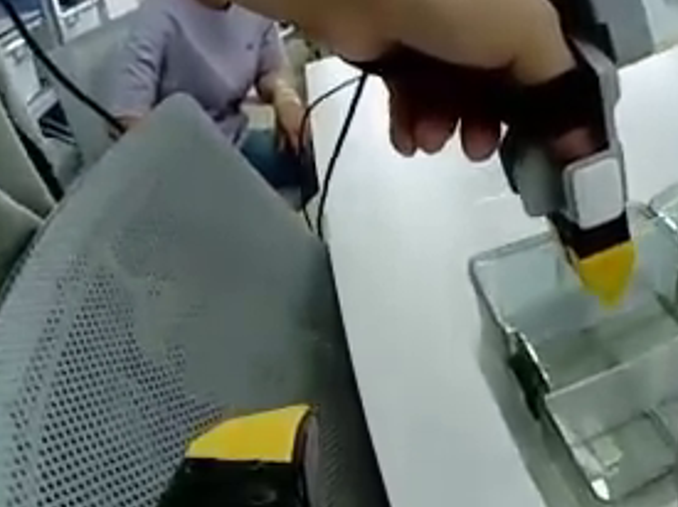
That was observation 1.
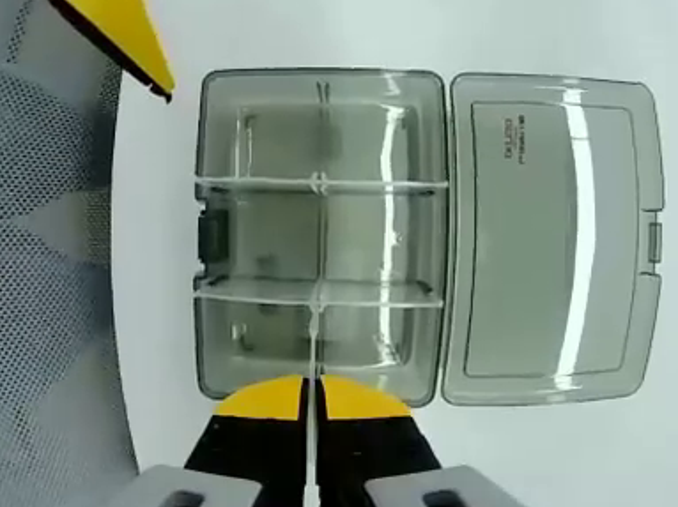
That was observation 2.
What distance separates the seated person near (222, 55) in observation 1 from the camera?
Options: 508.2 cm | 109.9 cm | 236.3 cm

109.9 cm

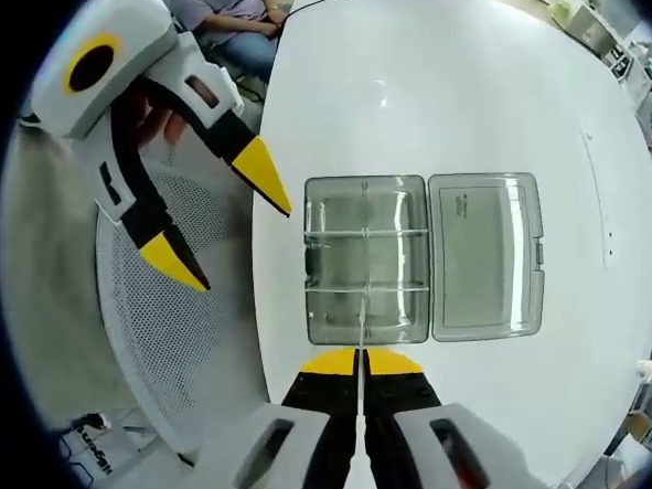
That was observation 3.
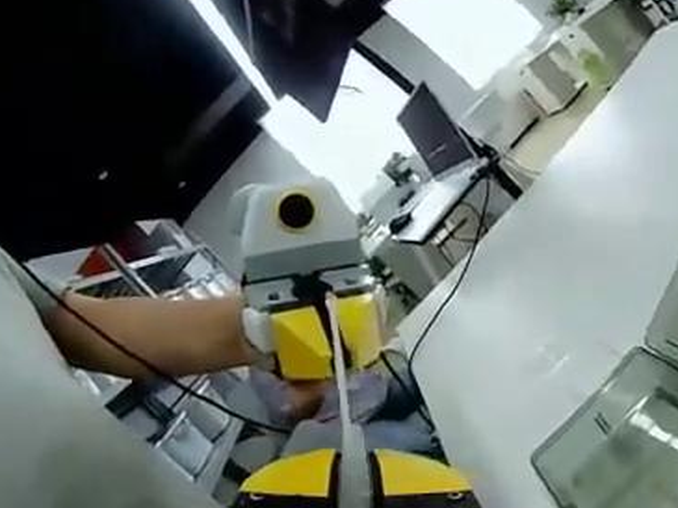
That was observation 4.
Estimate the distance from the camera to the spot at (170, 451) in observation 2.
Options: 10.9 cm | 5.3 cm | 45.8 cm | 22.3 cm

22.3 cm

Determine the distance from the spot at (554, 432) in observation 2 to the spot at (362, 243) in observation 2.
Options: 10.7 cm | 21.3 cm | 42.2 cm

21.3 cm

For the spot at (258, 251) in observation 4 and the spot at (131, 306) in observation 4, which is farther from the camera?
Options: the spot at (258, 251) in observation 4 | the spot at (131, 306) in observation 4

the spot at (131, 306) in observation 4

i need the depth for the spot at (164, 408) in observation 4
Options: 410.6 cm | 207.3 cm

207.3 cm

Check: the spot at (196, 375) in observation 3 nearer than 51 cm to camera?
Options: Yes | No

Yes

